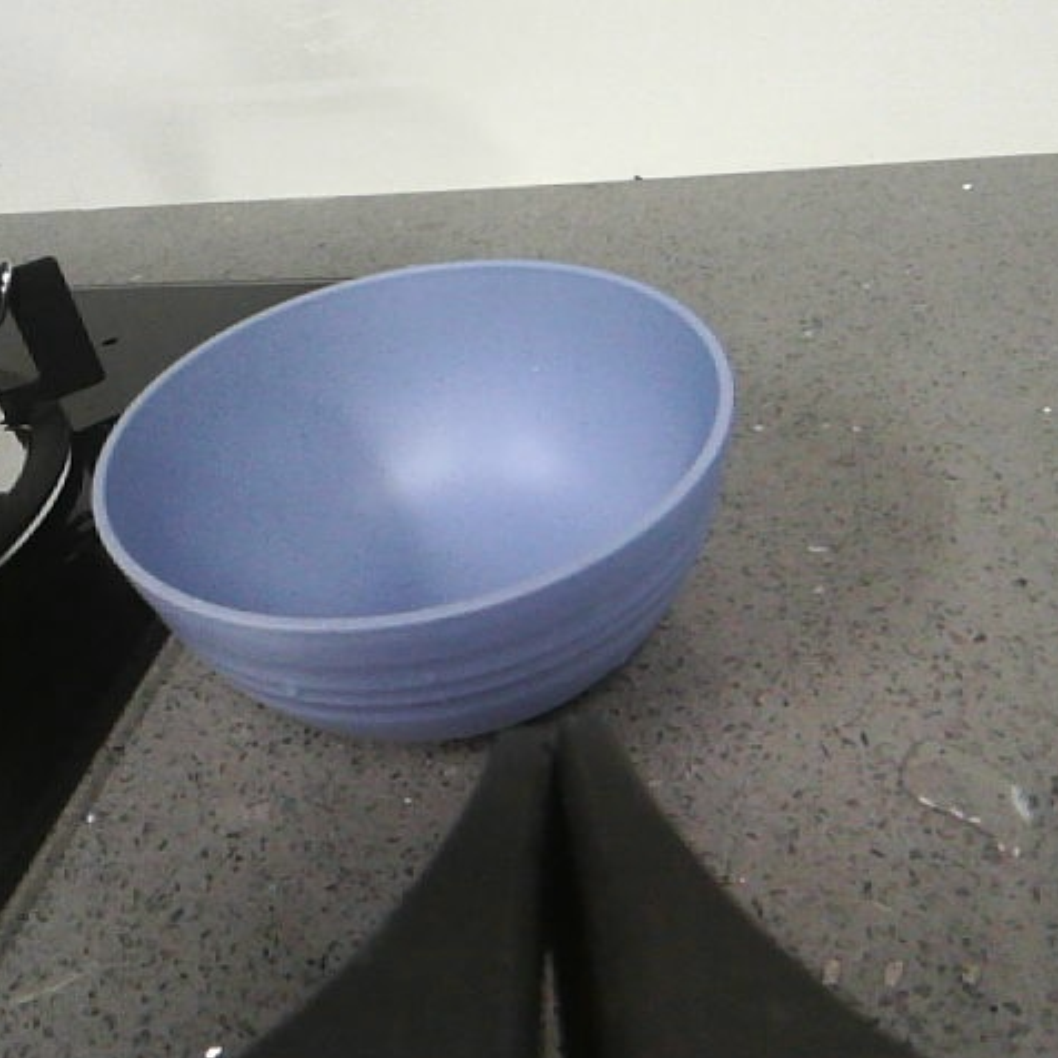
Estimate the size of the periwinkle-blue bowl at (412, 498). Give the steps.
Actual span ≈ 13.5 cm
Opposite edges: (94, 501), (714, 501)
Span in pixels = 714 - 94 = 620 px
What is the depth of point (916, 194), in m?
0.474
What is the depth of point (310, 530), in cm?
31.2
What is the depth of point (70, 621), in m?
0.322
